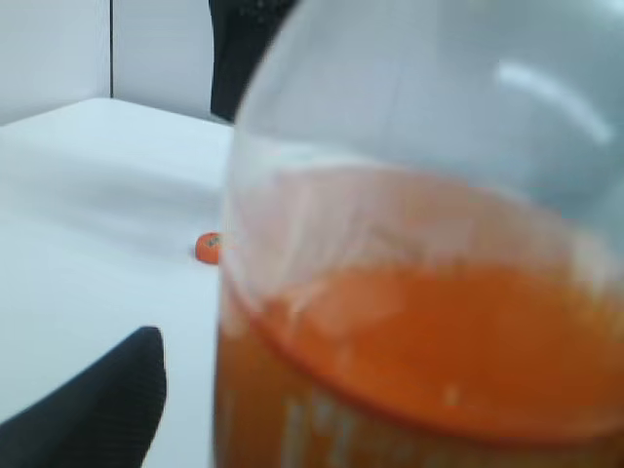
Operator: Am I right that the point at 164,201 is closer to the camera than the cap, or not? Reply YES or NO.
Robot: NO
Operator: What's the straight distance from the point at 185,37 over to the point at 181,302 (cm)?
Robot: 44.3 cm
